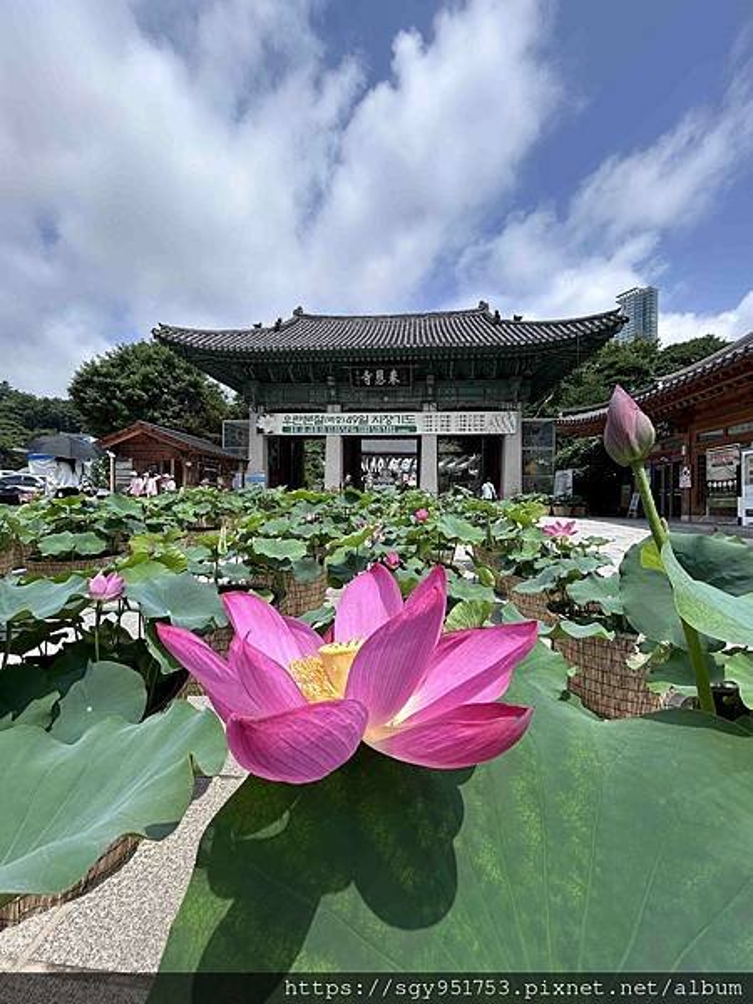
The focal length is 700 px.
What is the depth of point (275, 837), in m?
0.83
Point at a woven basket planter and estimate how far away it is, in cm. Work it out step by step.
Location: (608, 676)
Endpoints: (558, 638), (646, 713)
Span in the image = sqrt((646 - 558)**2 + (713 - 638)**2) = 116 px
True span ~ 54.4 cm
Distance from the camera = focal length * true span / span in the image = 700 * 54.4 / 116 = 328.3 cm
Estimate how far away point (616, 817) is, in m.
0.89
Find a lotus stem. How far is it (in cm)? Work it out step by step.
Location: (688, 628)
Endpoints: (638, 461), (712, 712)
Span in the image = sqrt((712 - 638)**2 + (712 - 461)**2) = 262 px
True span ~ 40.2 cm
Distance from the camera = focal length * true span / span in the image = 700 * 40.2 / 262 = 107.4 cm
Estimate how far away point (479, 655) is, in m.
0.93
